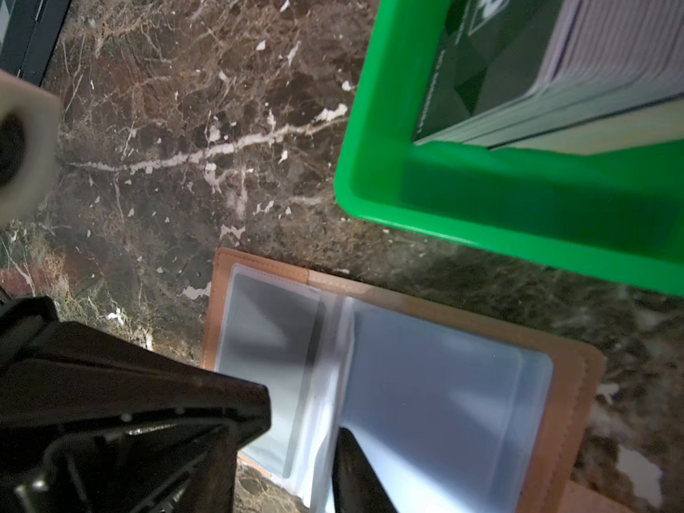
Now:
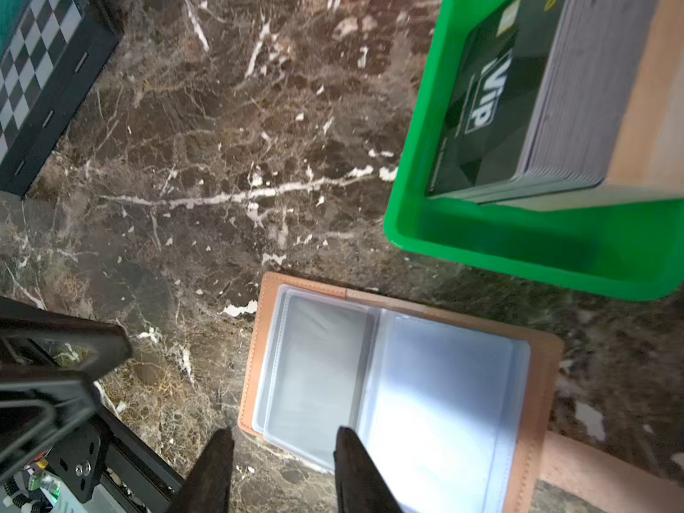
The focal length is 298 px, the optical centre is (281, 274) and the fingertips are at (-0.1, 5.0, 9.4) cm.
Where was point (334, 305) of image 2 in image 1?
[291, 291]
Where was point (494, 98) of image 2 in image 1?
out of view
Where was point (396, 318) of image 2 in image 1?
[367, 311]
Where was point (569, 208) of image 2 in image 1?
[636, 145]
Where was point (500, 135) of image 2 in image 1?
[515, 24]
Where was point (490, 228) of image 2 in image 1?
[509, 187]
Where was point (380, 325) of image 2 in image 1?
[343, 318]
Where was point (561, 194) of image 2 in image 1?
[623, 116]
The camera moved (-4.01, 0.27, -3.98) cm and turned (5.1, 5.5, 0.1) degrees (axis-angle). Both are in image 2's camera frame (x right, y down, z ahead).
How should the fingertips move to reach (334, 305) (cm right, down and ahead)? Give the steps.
Match in image 1: (291, 291)
Lens distortion: small
Without the rotation = (291, 291) rotated by (-5.1, -5.5, -0.1) degrees = (262, 318)
Shift in x = 262 - 334 = -72 px
Pixels from centre = 262 - 281 = -19 px
Depth = (focal length * move right - pixels from centre * move ahead) / shift = (298 * (-4.01) - (-19) * (-3.98)) / (-72) = (-1194.98 - 75.62) / (-72) = -1270.6 / (-72) = 17.6 cm
Right of the camera = (x - centre x) * depth / focal length = (334 - 281) * 17.6 / 298 = 3.1 cm
Down from the camera = (y - centre y) * depth / focal length = (305 - 274) * 17.6 / 298 = 1.8 cm
From the fingertips = (right, down, depth) - fingertips = (3.1, 1.8, 17.6) - (-0.1, 5.0, 9.4) = (3.2, -3.2, 8.2) cm
Would the fingertips close on that exact spot? no
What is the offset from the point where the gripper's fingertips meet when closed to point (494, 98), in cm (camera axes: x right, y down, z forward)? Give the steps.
Match in image 1: out of view, so can't triangulate
Depth ~ 13.0 cm
Right of the camera ~ 9.4 cm
Down from the camera ~ -7.3 cm
From the fingertips = (right, down, depth) - fingertips = (9.4, -7.3, 13.0) - (-0.1, 5.0, 9.4) = (9.5, -12.3, 3.6) cm
Would the fingertips close on that exact spot? no
